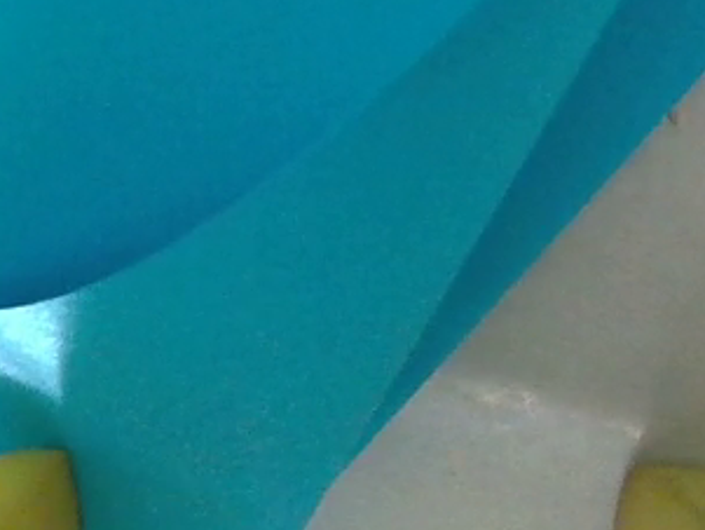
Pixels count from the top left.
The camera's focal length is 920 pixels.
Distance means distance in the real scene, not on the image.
How far is the spot at pixel <502, 524> away from the spot at pixel <584, 94>? About 0.047 m
So is the spot at pixel <502, 524> further from the camera than 0.05 m, would you say? (yes/no) Yes
Compute the norm of the vector from the spot at pixel <324, 303> to the spot at pixel <685, 256>. About 0.031 m
Tell me how far into the scene the spot at pixel <584, 94> sits, measured from the camera. About 0.071 m
Distance, the spot at pixel <389, 148> to the spot at pixel <92, 8>? About 0.028 m
From the camera, how far is the spot at pixel <324, 303>? About 0.082 m
Say the depth of the spot at pixel <389, 148>. About 0.075 m
distance from camera to the spot at pixel <92, 8>? About 0.075 m
